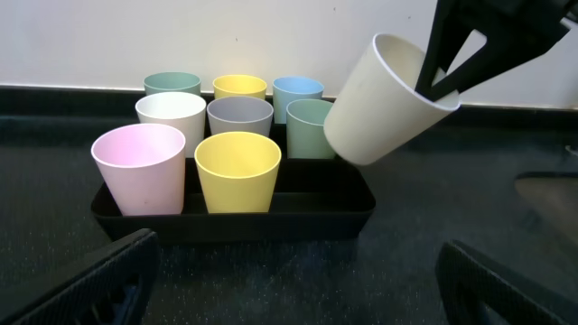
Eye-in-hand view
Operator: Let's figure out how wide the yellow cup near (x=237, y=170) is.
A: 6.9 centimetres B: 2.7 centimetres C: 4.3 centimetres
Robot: A
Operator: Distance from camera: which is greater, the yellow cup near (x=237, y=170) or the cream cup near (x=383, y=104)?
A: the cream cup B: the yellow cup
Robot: B
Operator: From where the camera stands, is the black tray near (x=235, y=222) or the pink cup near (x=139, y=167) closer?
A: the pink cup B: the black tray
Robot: A
